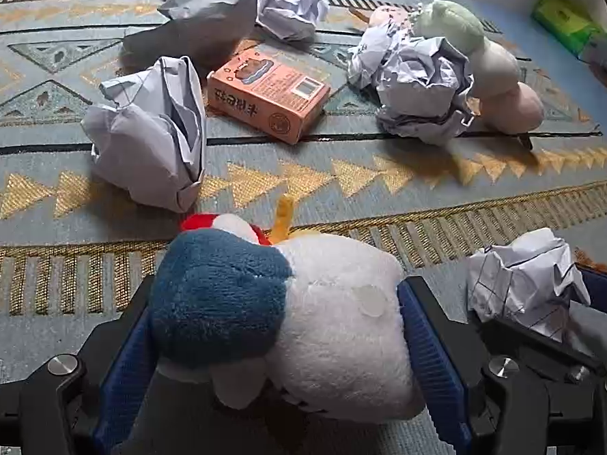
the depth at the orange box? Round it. roughly 22 cm
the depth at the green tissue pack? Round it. roughly 52 cm
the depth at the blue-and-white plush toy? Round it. roughly 10 cm
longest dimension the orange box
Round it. roughly 6 cm
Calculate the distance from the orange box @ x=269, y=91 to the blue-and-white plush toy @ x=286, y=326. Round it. roughly 14 cm
